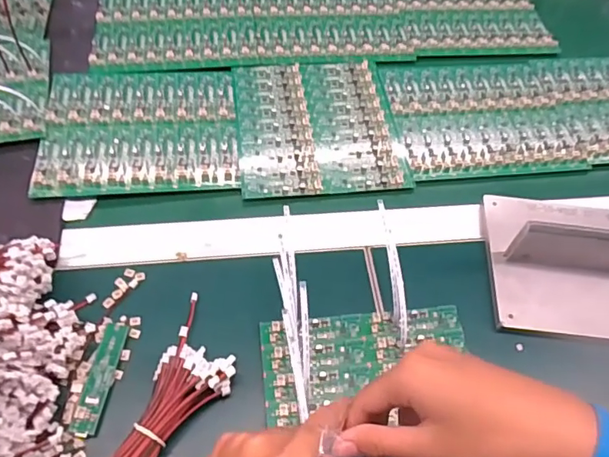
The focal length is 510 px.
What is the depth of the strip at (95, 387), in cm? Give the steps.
Opposite edges: (120, 323), (79, 437)
Real size ≈ 9.4 cm
Size in the image = sqrt((120 - 79)^2 + (437 - 323)^2) = 121 px
Distance = focal length * real size / size in the image = 510 * 9.4 / 121 = 39.6 cm
